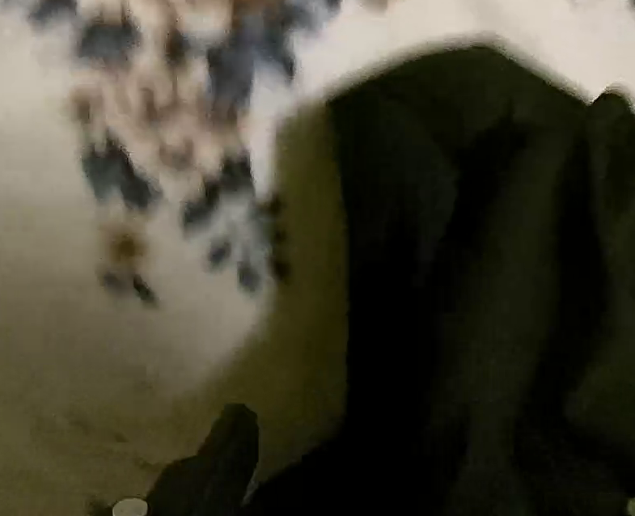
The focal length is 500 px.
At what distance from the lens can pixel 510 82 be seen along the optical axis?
19.7 centimetres

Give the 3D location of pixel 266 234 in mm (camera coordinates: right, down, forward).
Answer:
(-18, -8, 172)

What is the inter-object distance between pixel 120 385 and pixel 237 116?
0.10 metres

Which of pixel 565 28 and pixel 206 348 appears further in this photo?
pixel 565 28

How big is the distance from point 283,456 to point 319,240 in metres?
0.08

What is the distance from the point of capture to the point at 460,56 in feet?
0.65

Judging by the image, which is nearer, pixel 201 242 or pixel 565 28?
pixel 201 242

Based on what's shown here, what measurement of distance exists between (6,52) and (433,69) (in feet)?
0.55

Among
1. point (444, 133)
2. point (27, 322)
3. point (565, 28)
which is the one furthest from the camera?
point (565, 28)

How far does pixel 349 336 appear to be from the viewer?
0.580 feet

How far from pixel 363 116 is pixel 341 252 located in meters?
0.05

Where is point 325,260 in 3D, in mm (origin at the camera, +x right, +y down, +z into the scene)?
(3, 1, 179)

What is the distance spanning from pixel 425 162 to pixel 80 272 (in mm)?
123

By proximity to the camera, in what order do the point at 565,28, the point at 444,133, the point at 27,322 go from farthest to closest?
the point at 565,28
the point at 444,133
the point at 27,322

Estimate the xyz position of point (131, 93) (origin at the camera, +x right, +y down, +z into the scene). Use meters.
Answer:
(-0.066, -0.057, 0.158)

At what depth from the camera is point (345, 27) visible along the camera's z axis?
0.19m

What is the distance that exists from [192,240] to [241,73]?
6.4 centimetres

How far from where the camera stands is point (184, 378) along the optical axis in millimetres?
156

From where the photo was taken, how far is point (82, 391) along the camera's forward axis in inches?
5.65

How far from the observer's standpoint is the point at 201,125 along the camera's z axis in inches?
6.57

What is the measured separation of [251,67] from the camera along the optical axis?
0.574 ft

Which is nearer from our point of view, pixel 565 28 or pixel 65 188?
pixel 65 188

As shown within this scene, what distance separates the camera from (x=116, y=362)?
0.487 ft
